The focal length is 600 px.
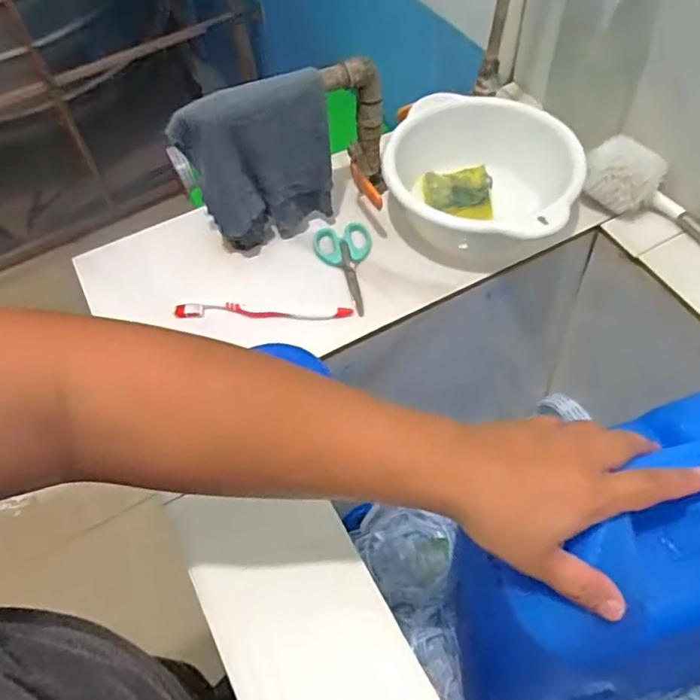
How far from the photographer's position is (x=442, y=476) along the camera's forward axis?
33.7 cm

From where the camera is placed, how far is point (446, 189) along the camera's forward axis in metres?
0.69

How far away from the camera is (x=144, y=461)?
11.90 inches

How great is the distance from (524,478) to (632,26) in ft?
1.60

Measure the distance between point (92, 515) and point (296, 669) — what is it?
1113 millimetres

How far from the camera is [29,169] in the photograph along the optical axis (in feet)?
5.85

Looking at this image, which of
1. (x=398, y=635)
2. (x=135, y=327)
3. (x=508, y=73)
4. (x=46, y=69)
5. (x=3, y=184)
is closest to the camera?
(x=135, y=327)

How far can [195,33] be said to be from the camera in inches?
66.48

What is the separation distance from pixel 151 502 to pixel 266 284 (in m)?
0.96

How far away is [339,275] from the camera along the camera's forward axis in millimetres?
654

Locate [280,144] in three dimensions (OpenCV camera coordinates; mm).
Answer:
(-69, -205, 602)

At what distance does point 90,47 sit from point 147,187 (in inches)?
17.98

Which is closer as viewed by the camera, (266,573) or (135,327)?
(135,327)

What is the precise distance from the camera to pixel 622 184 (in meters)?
0.64

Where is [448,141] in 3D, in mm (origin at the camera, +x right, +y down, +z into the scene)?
(112, -236, 686)

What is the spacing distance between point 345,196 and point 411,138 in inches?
3.93

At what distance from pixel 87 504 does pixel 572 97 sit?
130.5 centimetres

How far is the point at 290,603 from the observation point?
1.583 feet

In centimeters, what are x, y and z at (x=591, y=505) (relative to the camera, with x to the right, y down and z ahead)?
(14.4, 9.3, 36.0)

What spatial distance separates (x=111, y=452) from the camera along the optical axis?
295 mm

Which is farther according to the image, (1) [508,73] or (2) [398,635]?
(1) [508,73]

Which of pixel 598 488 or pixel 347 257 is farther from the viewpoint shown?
pixel 347 257

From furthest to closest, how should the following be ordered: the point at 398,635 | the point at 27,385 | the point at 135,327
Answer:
the point at 398,635, the point at 135,327, the point at 27,385
